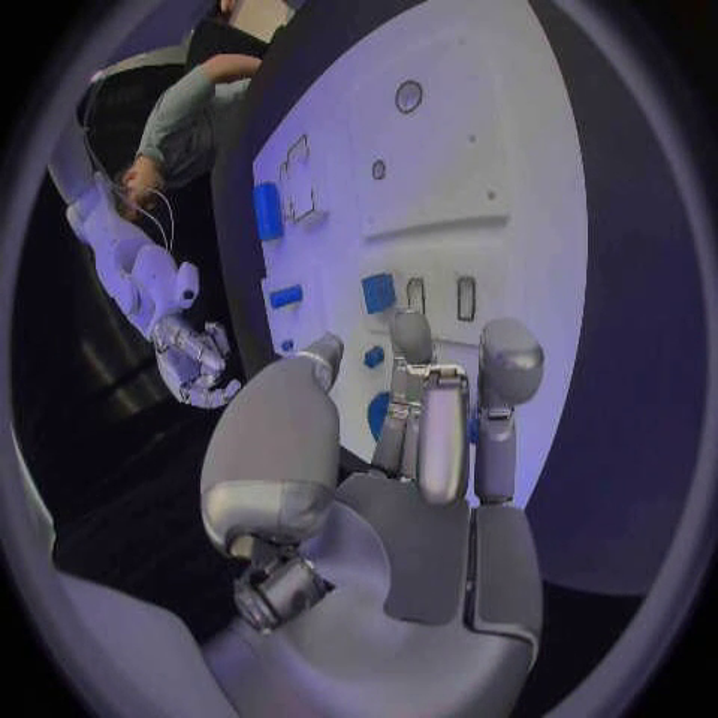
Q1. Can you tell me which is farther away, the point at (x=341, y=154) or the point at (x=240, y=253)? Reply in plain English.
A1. It would be the point at (x=240, y=253).

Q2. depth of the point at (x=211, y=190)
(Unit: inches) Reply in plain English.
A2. It's about 17.7 in away.

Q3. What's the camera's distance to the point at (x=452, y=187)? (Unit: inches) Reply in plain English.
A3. Approximately 4.1 in.

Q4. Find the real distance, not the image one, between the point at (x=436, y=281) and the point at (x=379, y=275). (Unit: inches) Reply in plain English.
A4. About 1.7 in.

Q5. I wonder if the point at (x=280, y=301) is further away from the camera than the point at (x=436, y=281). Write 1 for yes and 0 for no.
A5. 1

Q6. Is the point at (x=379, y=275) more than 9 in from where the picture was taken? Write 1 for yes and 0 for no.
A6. 0

